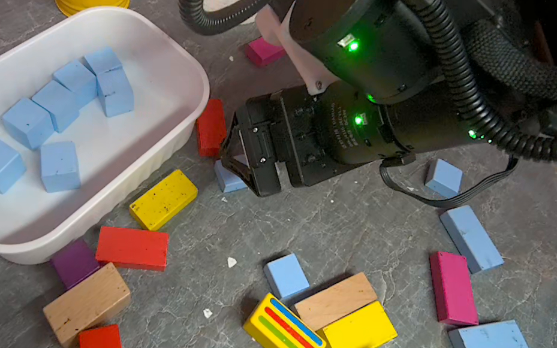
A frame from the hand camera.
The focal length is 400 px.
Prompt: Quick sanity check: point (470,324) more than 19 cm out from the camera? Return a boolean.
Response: True

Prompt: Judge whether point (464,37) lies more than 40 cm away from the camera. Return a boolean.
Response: False

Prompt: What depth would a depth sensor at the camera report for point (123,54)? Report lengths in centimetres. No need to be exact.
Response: It's 42 cm away.

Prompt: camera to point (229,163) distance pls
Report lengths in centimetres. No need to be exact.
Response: 35 cm.

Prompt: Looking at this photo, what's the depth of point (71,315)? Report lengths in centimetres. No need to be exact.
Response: Looks like 28 cm.

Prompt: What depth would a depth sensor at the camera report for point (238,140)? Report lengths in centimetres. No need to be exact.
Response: It's roughly 32 cm from the lens.

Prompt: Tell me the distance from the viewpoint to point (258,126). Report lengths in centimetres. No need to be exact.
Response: About 29 cm.

